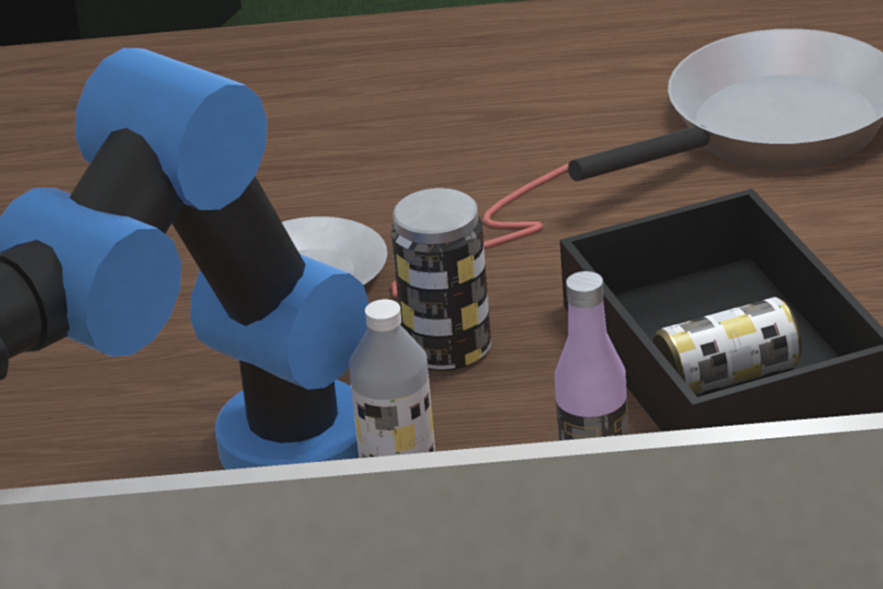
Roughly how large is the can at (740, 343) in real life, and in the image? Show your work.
Actual size: about 12.4 cm
Endpoints: (670, 363), (798, 328)
Size in pixels = sqrt((798 - 670)^2 + (363 - 328)^2) = 133 px
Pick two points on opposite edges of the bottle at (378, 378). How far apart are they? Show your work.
Actual size: about 6.7 cm
Endpoints: (351, 381), (428, 374)
Size in pixels = sqrt((428 - 351)^2 + (381 - 374)^2) = 77 px
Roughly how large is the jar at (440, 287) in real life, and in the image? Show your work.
Actual size: about 16.9 cm
Endpoints: (433, 188), (447, 370)
Size in pixels = sqrt((447 - 433)^2 + (370 - 188)^2) = 183 px
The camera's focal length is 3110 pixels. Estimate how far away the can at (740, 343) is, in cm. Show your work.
Distance from the camera = focal length * actual size / size in pixels = 3110 * 12.4 / 133 = 290.0 cm
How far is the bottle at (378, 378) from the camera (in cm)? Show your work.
Distance from the camera = focal length * actual size / size in pixels = 3110 * 6.7 / 77 = 270.6 cm
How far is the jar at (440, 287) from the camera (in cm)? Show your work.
Distance from the camera = focal length * actual size / size in pixels = 3110 * 16.9 / 183 = 287.2 cm
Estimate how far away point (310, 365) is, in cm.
268.1
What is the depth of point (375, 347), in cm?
265.9
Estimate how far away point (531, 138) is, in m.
3.23
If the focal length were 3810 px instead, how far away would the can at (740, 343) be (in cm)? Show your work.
Distance from the camera = focal length * actual size / size in pixels = 3810 * 12.4 / 133 = 355.2 cm
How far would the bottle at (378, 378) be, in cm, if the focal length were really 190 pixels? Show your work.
Distance from the camera = focal length * actual size / size in pixels = 190 * 6.7 / 77 = 16.5 cm
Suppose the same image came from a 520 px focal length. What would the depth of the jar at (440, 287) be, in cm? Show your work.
Distance from the camera = focal length * actual size / size in pixels = 520 * 16.9 / 183 = 48.0 cm
